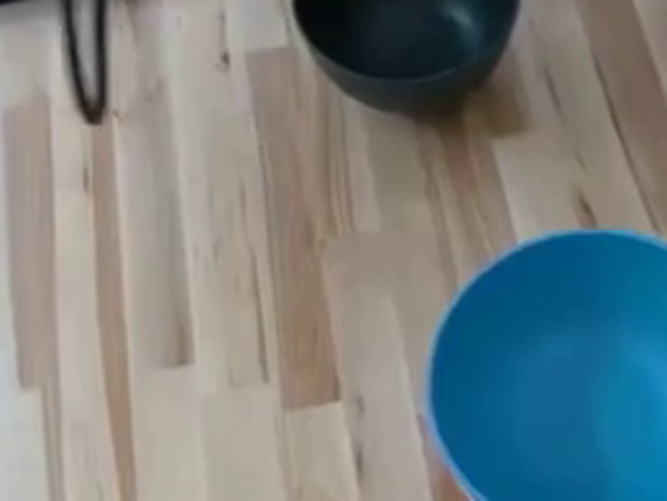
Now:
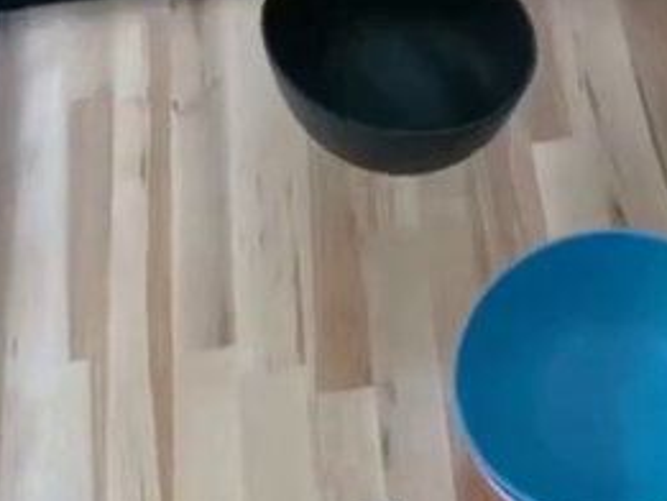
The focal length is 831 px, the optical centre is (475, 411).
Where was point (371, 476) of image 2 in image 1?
[346, 496]
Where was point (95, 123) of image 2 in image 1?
[32, 135]
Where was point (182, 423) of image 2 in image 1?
[143, 449]
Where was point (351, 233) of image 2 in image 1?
[310, 241]
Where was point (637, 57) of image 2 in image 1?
[596, 44]
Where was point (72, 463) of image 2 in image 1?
[28, 499]
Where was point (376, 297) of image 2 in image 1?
[340, 307]
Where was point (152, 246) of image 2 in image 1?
[100, 263]
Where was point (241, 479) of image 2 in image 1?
out of view
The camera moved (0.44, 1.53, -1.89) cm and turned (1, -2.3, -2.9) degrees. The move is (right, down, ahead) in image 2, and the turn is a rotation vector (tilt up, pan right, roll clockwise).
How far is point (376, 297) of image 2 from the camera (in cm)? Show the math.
Match in image 1: (340, 307)
Lens distortion: small
Without the rotation = (340, 307) rotated by (-1, 2.3, 2.9) degrees = (379, 316)
Disparity in y = 316 - 297 = 19 px
Pixels from centre = 316 - 411 = -95 px
Depth = (focal length * move down - pixels from centre * move ahead) / disparity = (831 * 1.53 - (-95) * (-1.89)) / 19 = (1271.43 - 179.55) / 19 = 1091.88 / 19 = 57.5 cm
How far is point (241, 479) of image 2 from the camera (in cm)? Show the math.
Match in image 1: out of view, so can't triangulate
Depth: about 53.3 cm
